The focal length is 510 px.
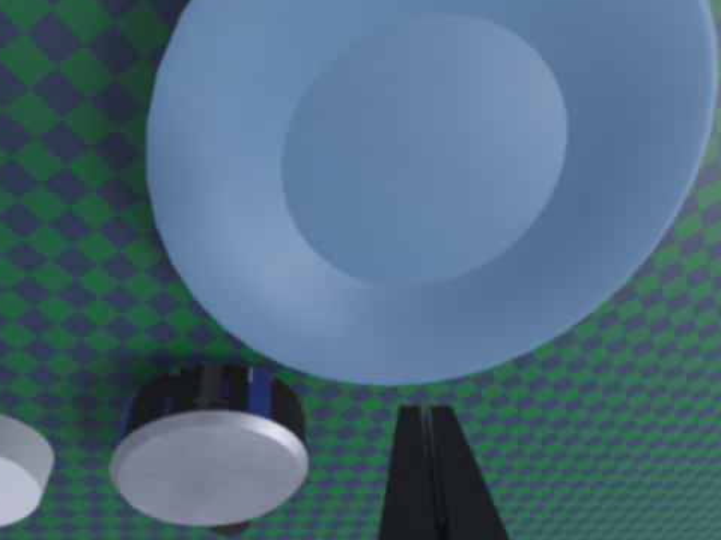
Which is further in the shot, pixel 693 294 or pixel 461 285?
pixel 693 294

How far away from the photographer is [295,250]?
0.637ft

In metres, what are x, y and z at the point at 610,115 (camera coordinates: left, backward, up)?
(-0.085, -0.175, 0.053)

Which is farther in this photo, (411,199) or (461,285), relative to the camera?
(461,285)

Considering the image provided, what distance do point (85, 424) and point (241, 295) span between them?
0.399ft

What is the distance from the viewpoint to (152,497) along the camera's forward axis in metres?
0.226

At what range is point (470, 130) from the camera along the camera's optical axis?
177mm

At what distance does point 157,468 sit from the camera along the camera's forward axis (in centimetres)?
21.4

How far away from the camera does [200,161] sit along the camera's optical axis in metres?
0.157

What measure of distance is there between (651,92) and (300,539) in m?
0.320

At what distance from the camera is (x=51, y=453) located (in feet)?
0.820

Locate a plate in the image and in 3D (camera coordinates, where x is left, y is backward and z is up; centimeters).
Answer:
(423, 164), at (-2.2, -18.3, 3.7)

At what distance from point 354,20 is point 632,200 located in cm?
12.0

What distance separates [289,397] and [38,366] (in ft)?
0.352

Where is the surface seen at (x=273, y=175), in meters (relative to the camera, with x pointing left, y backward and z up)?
(0.030, -0.176, 0.032)

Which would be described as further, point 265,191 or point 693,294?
point 693,294

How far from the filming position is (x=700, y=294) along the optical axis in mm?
250

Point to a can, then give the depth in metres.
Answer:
(211, 444), 0.210 metres

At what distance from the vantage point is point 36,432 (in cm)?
24.1
